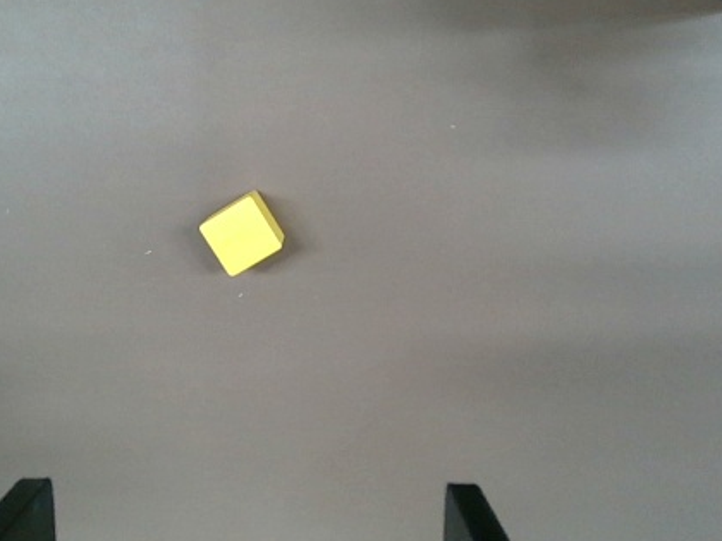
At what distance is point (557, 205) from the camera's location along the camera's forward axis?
58.1cm

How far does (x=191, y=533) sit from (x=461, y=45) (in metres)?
0.509

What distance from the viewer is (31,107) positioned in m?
0.541

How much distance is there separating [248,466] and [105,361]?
6.49 inches

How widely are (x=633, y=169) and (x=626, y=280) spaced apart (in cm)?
9.6

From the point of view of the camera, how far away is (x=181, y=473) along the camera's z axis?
619mm

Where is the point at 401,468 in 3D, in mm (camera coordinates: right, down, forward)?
(36, 183, 626)

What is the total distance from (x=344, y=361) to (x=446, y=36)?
0.290 m

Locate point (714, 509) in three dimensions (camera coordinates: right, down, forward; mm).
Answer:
(325, 221, 646)

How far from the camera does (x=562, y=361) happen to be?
0.610 metres

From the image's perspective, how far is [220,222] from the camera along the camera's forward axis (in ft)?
1.713

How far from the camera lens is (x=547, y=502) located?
0.639m

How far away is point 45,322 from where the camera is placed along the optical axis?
582 mm

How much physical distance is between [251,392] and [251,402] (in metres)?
0.010

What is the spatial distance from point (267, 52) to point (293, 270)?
0.609 feet

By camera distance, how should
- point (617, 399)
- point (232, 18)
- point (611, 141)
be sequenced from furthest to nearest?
point (617, 399) → point (611, 141) → point (232, 18)

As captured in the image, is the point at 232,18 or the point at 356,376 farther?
the point at 356,376

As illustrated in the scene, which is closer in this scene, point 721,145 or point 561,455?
point 721,145

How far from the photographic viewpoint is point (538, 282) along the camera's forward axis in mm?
594

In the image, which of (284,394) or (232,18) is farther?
(284,394)

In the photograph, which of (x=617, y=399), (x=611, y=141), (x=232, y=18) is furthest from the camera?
(x=617, y=399)

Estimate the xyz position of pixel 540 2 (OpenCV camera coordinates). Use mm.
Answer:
(143, -216, 544)

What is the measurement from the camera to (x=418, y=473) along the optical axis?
0.627 meters
